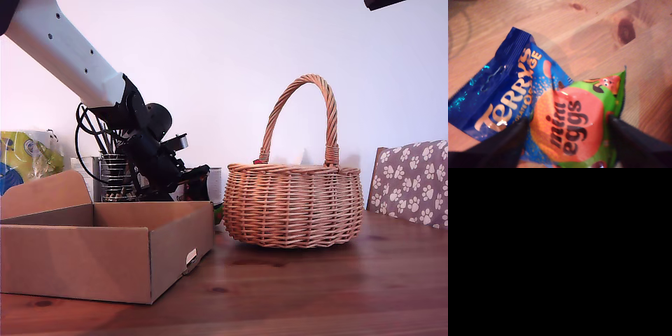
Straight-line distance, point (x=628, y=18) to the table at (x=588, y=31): 64 millimeters.
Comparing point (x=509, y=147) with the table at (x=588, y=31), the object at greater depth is the table at (x=588, y=31).
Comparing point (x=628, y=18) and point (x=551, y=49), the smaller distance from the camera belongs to point (x=551, y=49).
